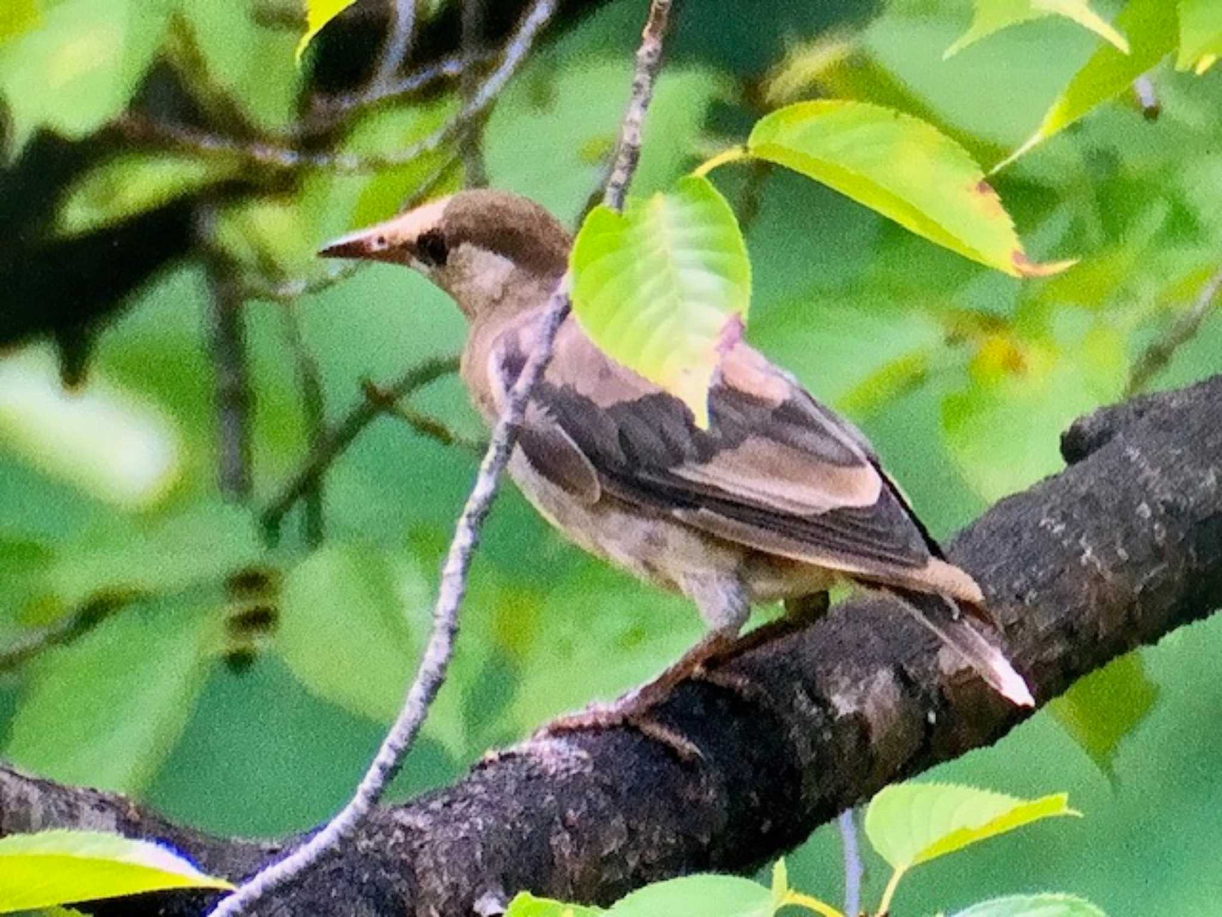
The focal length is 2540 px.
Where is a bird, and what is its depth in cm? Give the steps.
Pixel: (676, 467)
Edges: (368, 227), (1033, 702)
Span in pixels = √((1033 - 368)² + (702 - 227)²) = 817 px
Real span ≈ 20.9 cm
Depth = focal length × real span / span in pixels = 2540 × 20.9 / 817 = 65.0 cm
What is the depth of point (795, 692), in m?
0.64
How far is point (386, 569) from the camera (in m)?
0.72
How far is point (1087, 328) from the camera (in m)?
0.69
